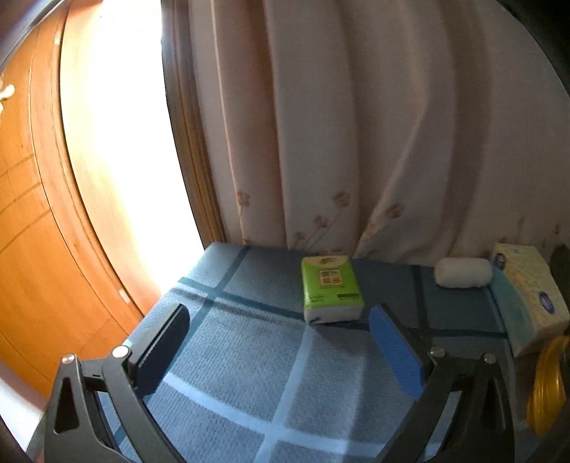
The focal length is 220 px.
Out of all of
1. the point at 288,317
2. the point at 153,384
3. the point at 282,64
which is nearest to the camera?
the point at 153,384

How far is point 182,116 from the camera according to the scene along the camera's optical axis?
0.246 meters

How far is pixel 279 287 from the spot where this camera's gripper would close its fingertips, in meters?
0.090

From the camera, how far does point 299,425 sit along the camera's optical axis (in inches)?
4.15

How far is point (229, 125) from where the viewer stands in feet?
0.568

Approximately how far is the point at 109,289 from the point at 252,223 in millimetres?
1034

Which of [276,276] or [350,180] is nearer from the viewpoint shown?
[350,180]

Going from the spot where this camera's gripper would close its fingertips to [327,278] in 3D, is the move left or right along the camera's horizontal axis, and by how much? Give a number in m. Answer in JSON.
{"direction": "right", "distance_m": 0.043}

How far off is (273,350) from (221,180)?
22.3cm

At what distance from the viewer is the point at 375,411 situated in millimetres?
103

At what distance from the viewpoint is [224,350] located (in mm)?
161

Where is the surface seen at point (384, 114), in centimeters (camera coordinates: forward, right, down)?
(15.4, 9.5, -11.6)

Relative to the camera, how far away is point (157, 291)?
1168 millimetres

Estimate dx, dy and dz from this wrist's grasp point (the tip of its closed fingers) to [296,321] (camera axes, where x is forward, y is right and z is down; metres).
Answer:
(0.051, 0.015, 0.033)

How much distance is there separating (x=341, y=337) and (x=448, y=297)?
0.126 metres

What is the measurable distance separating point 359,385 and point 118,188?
115.5 cm

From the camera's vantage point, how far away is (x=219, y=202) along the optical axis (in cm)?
30.6

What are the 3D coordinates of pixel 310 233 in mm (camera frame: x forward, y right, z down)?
(236, 34, -11)

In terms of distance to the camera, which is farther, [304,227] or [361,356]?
[304,227]

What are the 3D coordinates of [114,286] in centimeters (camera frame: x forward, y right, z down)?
(86.4, -83.7, 21.9)

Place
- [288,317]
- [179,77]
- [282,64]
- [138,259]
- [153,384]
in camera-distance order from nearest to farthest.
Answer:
[153,384] → [282,64] → [288,317] → [179,77] → [138,259]

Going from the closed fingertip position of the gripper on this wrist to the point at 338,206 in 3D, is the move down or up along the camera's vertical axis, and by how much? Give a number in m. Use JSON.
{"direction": "up", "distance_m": 0.071}

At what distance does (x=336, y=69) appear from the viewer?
132 millimetres

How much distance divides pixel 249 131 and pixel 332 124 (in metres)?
0.073

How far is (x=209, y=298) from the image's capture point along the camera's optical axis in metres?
0.214

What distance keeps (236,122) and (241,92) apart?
0.028m

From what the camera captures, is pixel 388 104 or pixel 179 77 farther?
pixel 179 77
